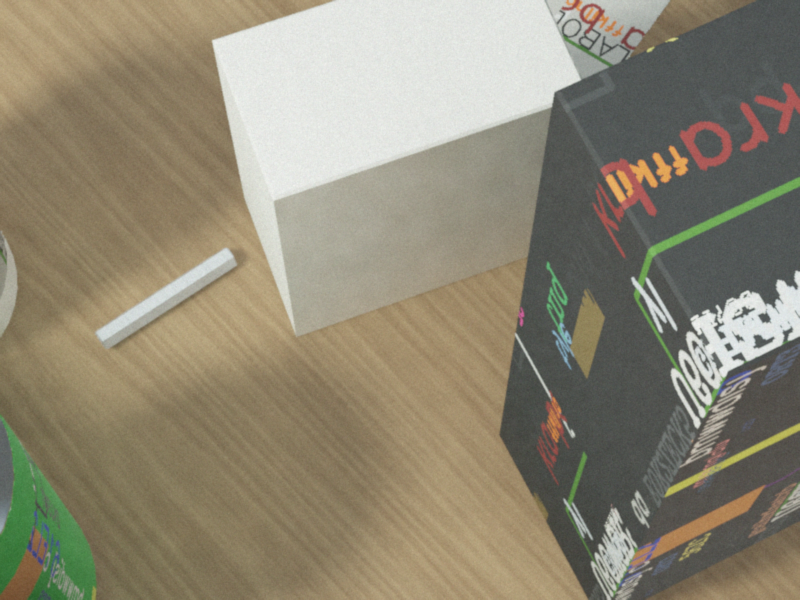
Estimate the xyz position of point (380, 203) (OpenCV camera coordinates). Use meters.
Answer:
(-0.005, -0.025, 0.470)

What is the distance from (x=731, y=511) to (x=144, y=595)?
17.2 centimetres

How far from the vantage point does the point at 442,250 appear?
1.691 feet

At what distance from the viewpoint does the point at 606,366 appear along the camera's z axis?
37.6cm

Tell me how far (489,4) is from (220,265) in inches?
4.99

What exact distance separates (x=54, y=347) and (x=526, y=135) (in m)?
0.165

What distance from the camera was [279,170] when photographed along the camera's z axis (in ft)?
1.466

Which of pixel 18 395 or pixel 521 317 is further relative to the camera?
pixel 18 395

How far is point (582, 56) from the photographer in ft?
1.871

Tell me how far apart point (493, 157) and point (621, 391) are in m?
0.113

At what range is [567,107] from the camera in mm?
324

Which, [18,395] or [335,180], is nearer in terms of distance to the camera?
[335,180]

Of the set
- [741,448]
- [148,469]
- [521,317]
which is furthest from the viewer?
[148,469]

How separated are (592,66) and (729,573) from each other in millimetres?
167

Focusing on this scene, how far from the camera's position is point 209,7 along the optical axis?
22.78 inches

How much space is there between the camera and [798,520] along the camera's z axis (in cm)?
51.2

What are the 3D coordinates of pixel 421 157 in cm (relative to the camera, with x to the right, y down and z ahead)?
(0.5, -3.6, 45.3)

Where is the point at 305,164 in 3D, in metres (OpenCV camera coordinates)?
(-0.024, -0.034, 0.447)

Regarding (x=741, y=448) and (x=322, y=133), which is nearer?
(x=741, y=448)

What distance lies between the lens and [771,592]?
0.508 m

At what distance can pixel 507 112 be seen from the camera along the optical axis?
0.452 m

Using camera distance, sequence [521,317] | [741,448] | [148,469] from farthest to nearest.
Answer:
[148,469] > [521,317] > [741,448]
